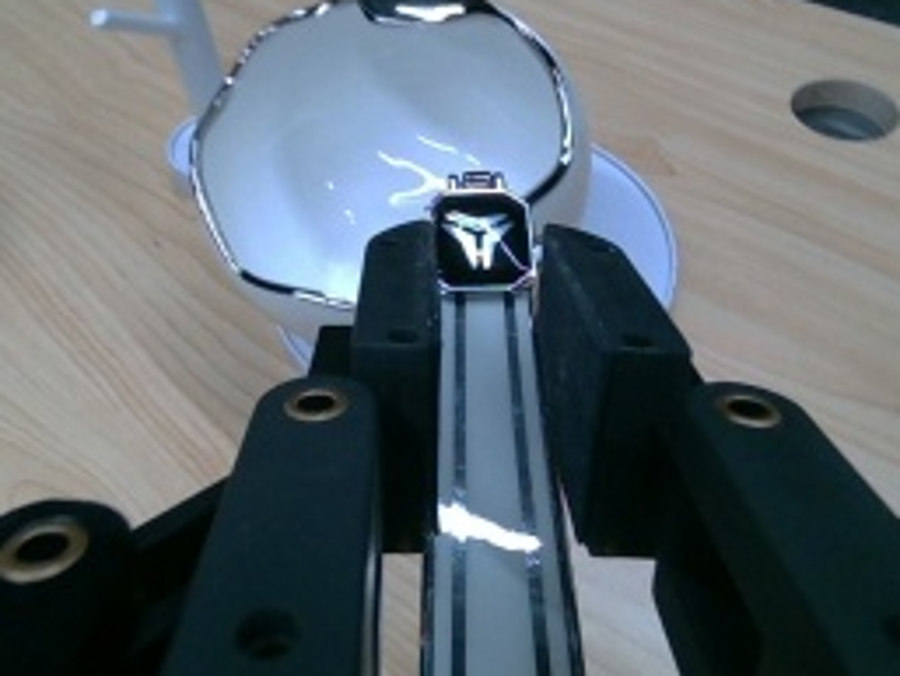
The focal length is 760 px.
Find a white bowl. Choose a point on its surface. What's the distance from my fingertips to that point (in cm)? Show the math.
Where the fingertips would meet: at (486, 306), depth ≈ 11.2 cm
White bowl: at (397, 89), depth ≈ 29.9 cm
Ahead = object depth − fingertip depth = 29.9 − 11.2 = 18.7 cm
Right of the fingertips ≈ -2.0 cm
Down from the fingertips ≈ -7.4 cm
Straight-line distance = √(ahead² + right² + down²) = √(18.7² + (-2.0)² + (-7.4)²) = 20.2 cm
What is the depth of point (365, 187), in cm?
31.4
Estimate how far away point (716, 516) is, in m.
0.064
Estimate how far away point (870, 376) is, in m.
0.276
